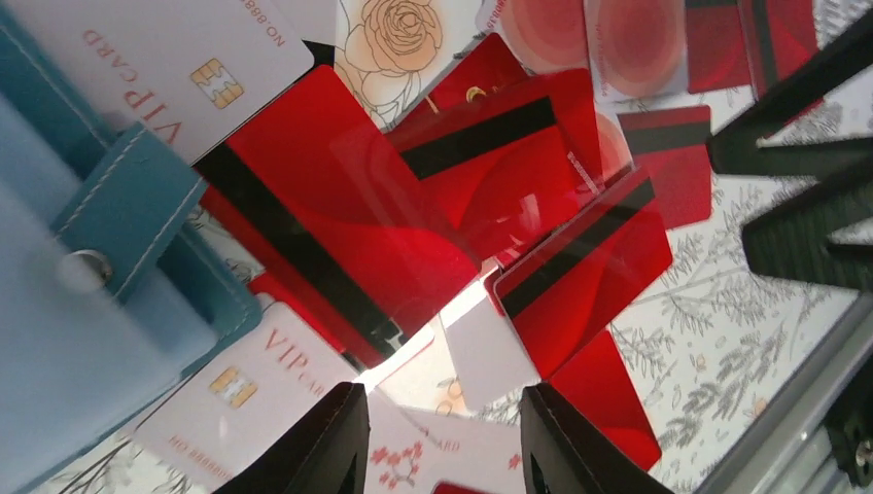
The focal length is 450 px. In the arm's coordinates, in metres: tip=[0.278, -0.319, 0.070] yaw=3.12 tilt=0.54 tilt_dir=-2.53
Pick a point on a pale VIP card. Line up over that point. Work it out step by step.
Pale VIP card: at (225, 416)
Going straight down, the gripper lands at: (370, 330)
Gap right in the picture: about -0.045 m
Gap up in the picture: about -0.021 m
Picture right, in the arm's axes = (cos(yaw), sin(yaw)) = (cos(3.12), sin(3.12)) = (-1.000, 0.022)
Picture up, in the arm's axes = (-sin(yaw), cos(yaw)) = (-0.022, -1.000)
Move = gap right * picture right + gap up * picture up = -0.045 * (-1.000, 0.022) + (-0.021) * (-0.022, -1.000) = (0.045, 0.020) m
Goal = tip + move = (0.278, -0.319) + (0.045, 0.020) = (0.323, -0.299) m
Distance to move = sqrt(0.045^2 + 0.020^2) = 0.049 m
Lined up already (within 0.02 m)? 0.049 >= 0.02, so no
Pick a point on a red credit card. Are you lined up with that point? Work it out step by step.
Red credit card: at (717, 51)
Going straight down, the gripper lands at: (370, 330)
Gap right in the picture: about 0.166 m
Gap up in the picture: about 0.106 m
Picture right, in the arm's axes = (cos(yaw), sin(yaw)) = (cos(3.12), sin(3.12)) = (-1.000, 0.022)
Picture up, in the arm's axes = (-sin(yaw), cos(yaw)) = (-0.022, -1.000)
Move = gap right * picture right + gap up * picture up = 0.166 * (-1.000, 0.022) + 0.106 * (-0.022, -1.000) = (-0.168, -0.102) m
Goal = tip + move = (0.278, -0.319) + (-0.168, -0.102) = (0.110, -0.421) m
Distance to move = sqrt((-0.168)^2 + (-0.102)^2) = 0.197 m
Lined up (within 0.02 m)? 0.197 >= 0.02, so no
